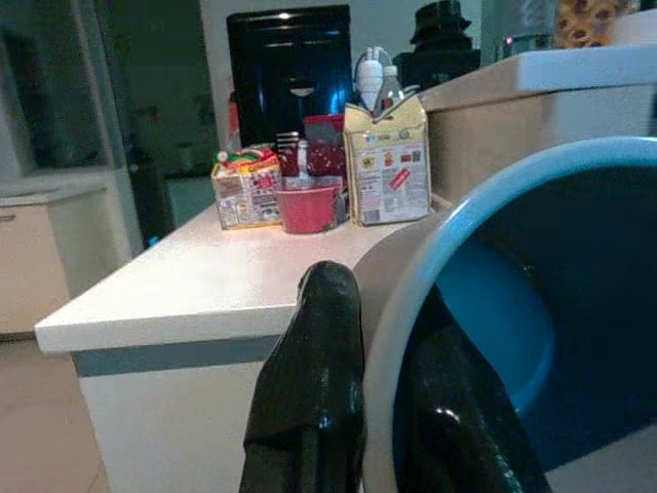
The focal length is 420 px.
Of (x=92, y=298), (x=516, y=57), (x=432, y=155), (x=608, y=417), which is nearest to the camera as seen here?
(x=608, y=417)

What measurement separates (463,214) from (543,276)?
8.3 cm

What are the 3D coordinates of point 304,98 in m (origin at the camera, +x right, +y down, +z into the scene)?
(-0.061, -0.332, 0.945)

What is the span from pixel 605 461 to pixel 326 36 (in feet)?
3.134

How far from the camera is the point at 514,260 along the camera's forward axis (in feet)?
0.431

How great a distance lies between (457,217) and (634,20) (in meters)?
0.622

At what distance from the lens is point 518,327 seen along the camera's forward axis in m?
0.131

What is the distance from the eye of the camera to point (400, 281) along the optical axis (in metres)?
0.062

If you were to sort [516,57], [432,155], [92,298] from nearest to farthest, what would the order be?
[516,57] < [92,298] < [432,155]

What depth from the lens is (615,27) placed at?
523 mm

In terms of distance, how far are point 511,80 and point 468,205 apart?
428 millimetres

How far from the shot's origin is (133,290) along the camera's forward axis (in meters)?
0.545

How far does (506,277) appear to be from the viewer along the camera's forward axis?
0.429 feet

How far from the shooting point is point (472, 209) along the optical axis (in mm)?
62

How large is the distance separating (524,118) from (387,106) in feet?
1.269

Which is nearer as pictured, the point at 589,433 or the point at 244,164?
the point at 589,433

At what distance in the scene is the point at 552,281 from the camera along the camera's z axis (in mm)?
128

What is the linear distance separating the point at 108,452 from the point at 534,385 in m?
0.566

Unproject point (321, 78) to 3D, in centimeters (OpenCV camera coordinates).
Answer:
(-2.1, -37.2, 93.4)

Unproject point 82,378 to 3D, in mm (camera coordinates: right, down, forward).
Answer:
(-294, 158, 491)

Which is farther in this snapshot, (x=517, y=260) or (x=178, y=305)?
(x=178, y=305)

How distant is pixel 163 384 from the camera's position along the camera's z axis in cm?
49.2

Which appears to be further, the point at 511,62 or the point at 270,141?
the point at 270,141
